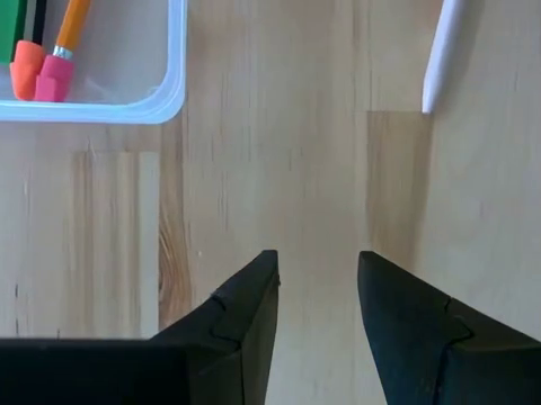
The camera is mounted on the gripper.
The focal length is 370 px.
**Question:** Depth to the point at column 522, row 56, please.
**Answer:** 6.5 in

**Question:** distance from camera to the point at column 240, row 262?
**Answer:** 6.6 in

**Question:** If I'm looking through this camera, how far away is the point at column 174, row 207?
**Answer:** 6.6 in

